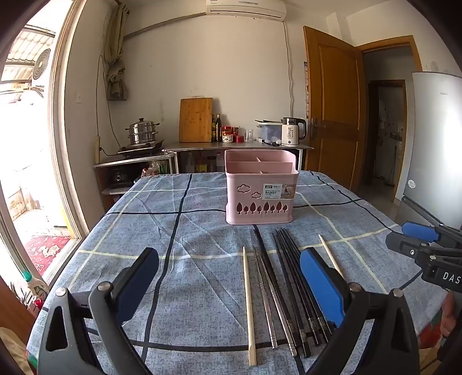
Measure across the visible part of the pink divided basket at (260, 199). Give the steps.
Real span ≈ 13.9 cm
Edge pixels: (227, 187), (296, 185)
Span in pixels = sqrt((296 - 227)^2 + (187 - 185)^2) = 69 px
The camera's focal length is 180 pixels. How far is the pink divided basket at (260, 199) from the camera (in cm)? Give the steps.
Distance = focal length * real span / span in pixels = 180 * 13.9 / 69 = 36.3 cm
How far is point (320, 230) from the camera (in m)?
0.329
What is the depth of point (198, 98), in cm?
147.2
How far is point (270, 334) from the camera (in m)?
0.151
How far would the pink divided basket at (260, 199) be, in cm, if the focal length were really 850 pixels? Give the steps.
Distance = focal length * real span / span in pixels = 850 * 13.9 / 69 = 171.2 cm
